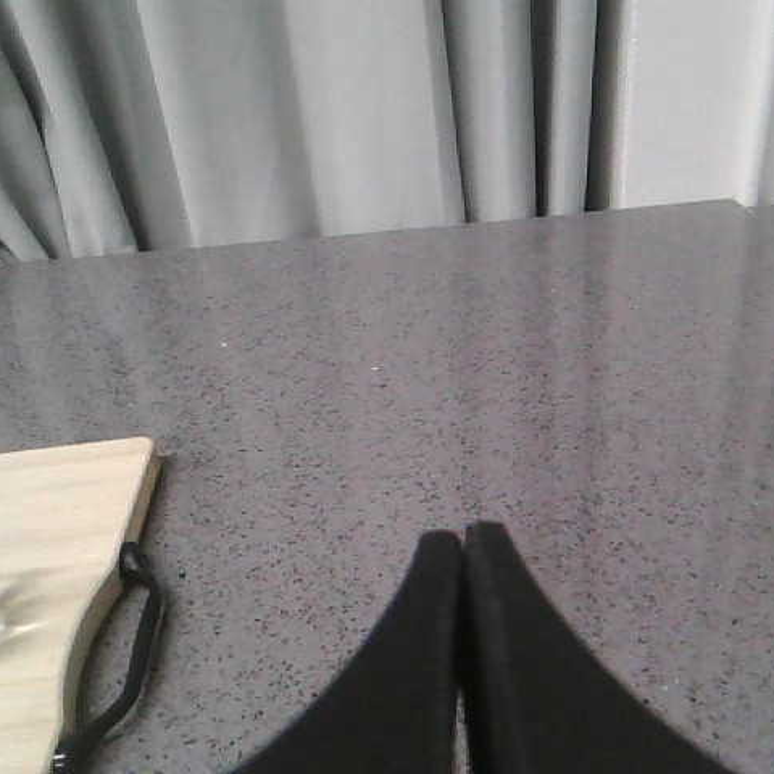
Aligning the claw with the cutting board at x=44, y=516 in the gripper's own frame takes 20.1 cm left and 13.0 cm down.
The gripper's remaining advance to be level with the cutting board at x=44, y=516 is 23.9 cm.
